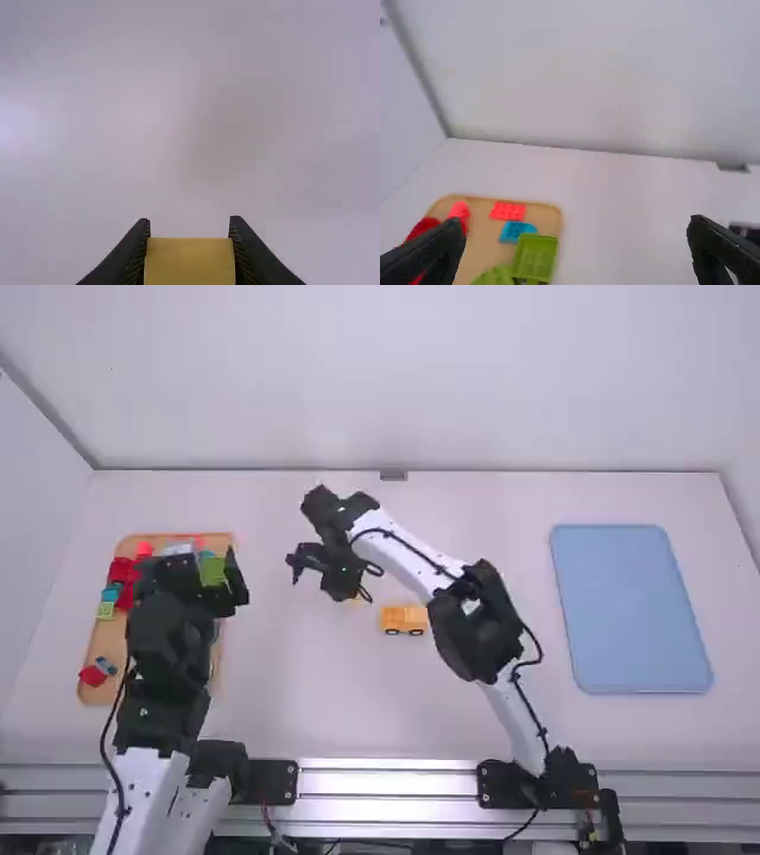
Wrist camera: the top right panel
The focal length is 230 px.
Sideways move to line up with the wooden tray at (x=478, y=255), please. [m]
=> left: 0.16m
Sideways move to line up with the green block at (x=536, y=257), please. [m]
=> left: 0.06m
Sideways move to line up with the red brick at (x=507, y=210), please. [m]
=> left: 0.13m
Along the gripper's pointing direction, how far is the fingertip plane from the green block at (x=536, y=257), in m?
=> 0.18m
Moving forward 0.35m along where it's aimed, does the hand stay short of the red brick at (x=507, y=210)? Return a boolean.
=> false
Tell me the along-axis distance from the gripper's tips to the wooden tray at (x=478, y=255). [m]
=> 0.20m
